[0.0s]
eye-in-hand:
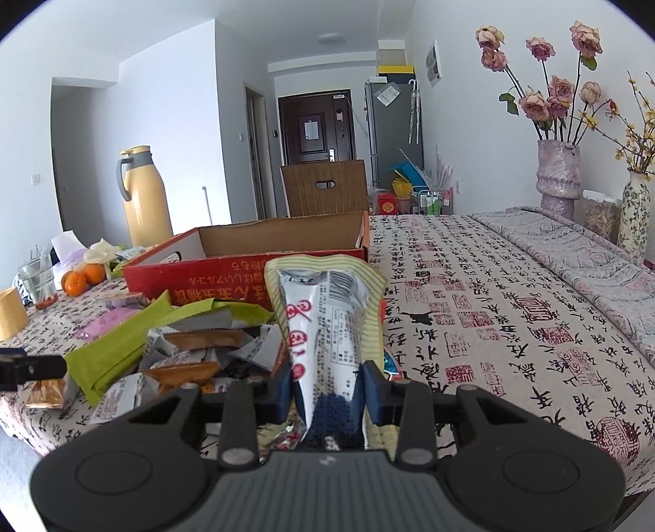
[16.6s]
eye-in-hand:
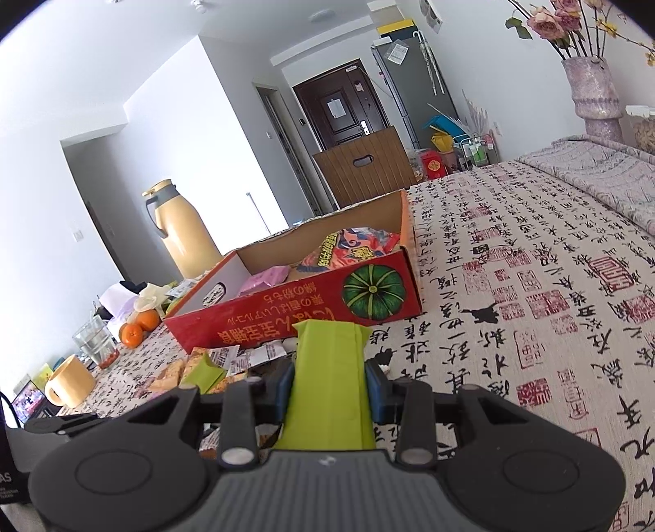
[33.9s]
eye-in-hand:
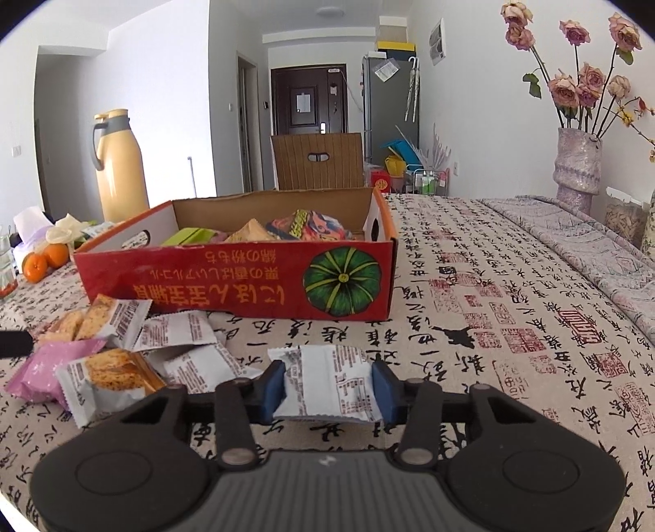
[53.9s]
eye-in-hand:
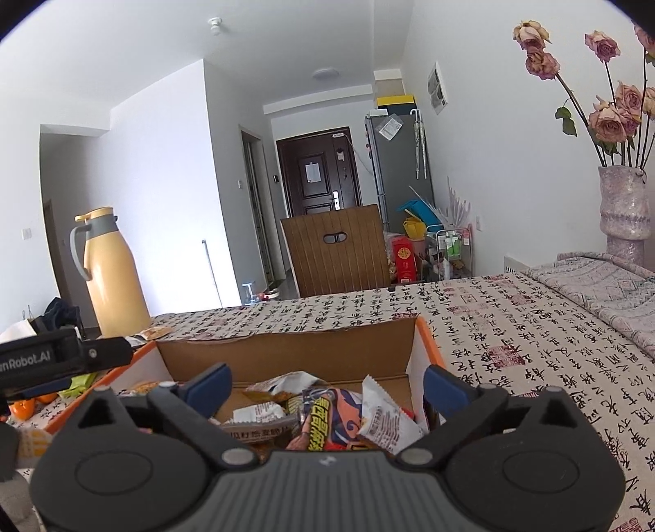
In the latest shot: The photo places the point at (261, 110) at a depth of 3.91 m.
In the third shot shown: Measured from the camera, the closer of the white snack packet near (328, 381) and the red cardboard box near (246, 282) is the white snack packet.
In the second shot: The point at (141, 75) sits 2.23 m from the camera.
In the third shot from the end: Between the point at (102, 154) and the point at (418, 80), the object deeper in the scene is the point at (102, 154).
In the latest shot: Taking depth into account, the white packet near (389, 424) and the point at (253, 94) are 4.54 m apart.
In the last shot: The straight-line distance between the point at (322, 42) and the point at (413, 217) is 2.11 m.
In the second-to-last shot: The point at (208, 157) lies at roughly 2.55 m from the camera.
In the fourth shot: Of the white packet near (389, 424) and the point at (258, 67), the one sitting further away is the point at (258, 67).
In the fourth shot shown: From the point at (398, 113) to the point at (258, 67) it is 1.69 m.
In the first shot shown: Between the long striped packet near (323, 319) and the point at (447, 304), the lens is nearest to the long striped packet near (323, 319).
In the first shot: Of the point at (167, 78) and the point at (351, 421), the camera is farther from the point at (167, 78).
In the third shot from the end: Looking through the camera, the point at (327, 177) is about 1.27 m away.
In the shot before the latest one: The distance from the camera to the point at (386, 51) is 2.39 m.
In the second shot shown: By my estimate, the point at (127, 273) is 3.90 m from the camera.
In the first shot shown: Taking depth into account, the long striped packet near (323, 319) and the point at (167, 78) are 3.60 m apart.
